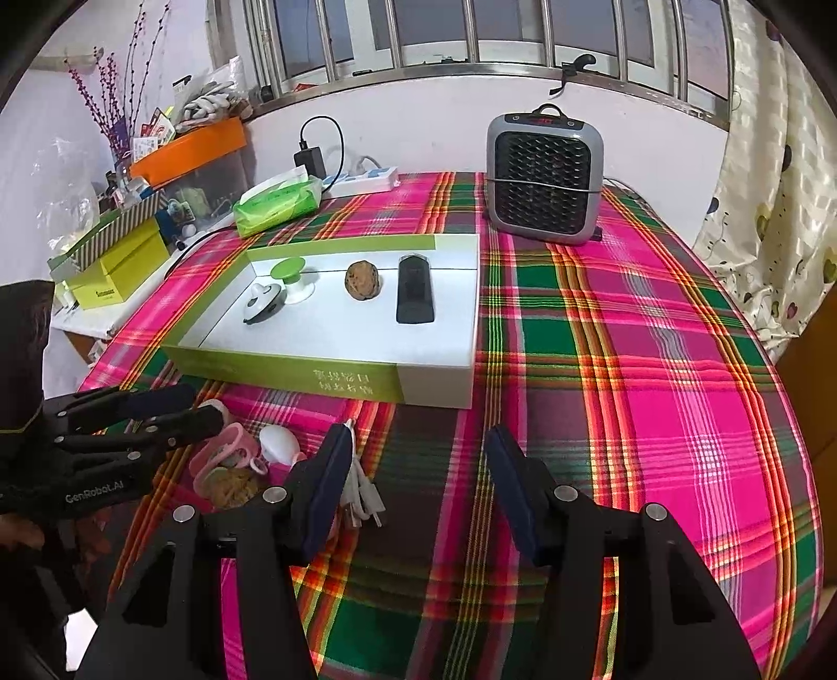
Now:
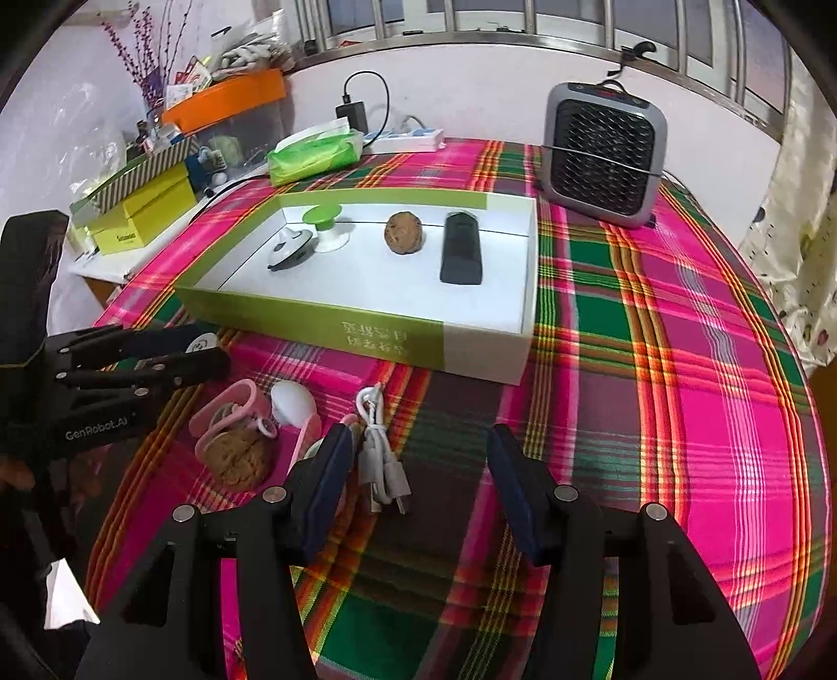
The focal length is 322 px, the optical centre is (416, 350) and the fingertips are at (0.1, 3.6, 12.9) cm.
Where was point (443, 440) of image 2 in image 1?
[409, 462]
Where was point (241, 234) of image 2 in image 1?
[217, 290]
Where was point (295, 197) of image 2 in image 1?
[262, 252]
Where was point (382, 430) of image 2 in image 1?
[356, 459]
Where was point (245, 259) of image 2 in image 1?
[221, 314]
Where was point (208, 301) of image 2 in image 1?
[192, 357]
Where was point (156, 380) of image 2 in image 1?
[150, 442]
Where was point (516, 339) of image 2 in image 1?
[462, 371]
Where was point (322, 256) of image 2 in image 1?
[291, 307]
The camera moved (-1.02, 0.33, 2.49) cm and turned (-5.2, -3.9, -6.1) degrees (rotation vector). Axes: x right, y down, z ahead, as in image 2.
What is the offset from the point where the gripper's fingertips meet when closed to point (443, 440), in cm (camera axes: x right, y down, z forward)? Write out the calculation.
Match in image 1: (409, 462)
Lens distortion: too large to triangulate
Depth by eye ≈ 13.9 cm
Right of the camera = (x - centre x) · depth / focal length = (443 - 416) · 13.9 / 322 = 1.2 cm
Down from the camera = (y - centre y) · depth / focal length = (440 - 350) · 13.9 / 322 = 3.9 cm
From the fingertips = (right, down, depth) - fingertips = (1.2, 3.9, 13.9) - (0.1, 3.6, 12.9) = (1.1, 0.3, 1.0) cm
Would closing now pinch that exact spot? maybe
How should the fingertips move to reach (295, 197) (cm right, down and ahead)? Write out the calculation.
Match in image 1: (262, 252)
Lens distortion: too large to triangulate
Depth by eye ≈ 27.1 cm
Right of the camera ≈ -11.8 cm
Down from the camera ≈ -14.9 cm
From the fingertips = (right, down, depth) - fingertips = (-11.8, -14.9, 27.1) - (0.1, 3.6, 12.9) = (-11.9, -18.5, 14.2) cm
Would closing now pinch that exact spot? no
